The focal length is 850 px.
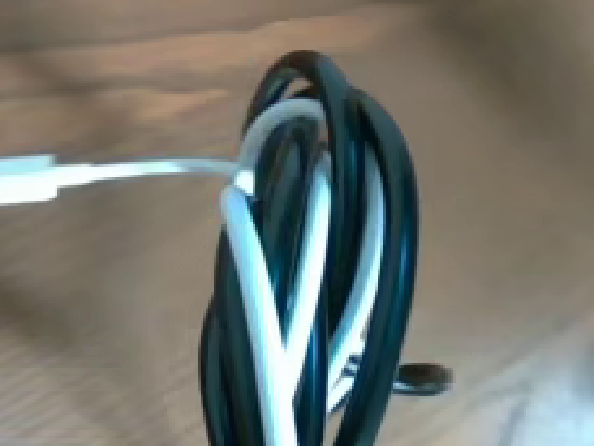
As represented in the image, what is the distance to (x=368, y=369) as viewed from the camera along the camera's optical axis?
0.090m

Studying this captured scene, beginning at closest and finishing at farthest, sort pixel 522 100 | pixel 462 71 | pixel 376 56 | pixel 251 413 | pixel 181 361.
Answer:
1. pixel 251 413
2. pixel 181 361
3. pixel 376 56
4. pixel 462 71
5. pixel 522 100

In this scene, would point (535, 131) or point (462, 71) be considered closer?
point (462, 71)

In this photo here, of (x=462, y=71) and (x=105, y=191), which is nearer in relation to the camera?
(x=105, y=191)

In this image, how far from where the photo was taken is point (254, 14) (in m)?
0.329

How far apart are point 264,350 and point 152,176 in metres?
0.216

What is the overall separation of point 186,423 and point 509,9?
10.61 inches

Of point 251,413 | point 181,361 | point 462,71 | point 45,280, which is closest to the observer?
point 251,413

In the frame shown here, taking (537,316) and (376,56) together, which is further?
(537,316)

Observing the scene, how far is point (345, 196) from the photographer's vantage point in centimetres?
9.5

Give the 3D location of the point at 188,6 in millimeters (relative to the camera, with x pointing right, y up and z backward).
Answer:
(-39, 77, -310)

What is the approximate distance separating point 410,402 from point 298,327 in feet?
0.930

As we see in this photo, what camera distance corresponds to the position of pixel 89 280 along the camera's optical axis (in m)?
0.274

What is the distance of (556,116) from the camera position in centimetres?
45.0

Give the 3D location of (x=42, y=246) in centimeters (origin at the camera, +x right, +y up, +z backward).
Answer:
(-8.0, -0.8, -26.5)

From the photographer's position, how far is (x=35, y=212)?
0.868ft

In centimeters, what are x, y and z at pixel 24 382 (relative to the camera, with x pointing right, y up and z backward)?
(-8.3, -4.9, -25.6)

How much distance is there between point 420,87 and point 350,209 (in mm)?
300

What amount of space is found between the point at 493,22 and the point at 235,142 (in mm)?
175

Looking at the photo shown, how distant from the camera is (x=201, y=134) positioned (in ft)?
1.009

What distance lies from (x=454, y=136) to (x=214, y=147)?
0.440 feet

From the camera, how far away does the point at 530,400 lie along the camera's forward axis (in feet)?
1.350

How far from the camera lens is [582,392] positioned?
0.439 metres
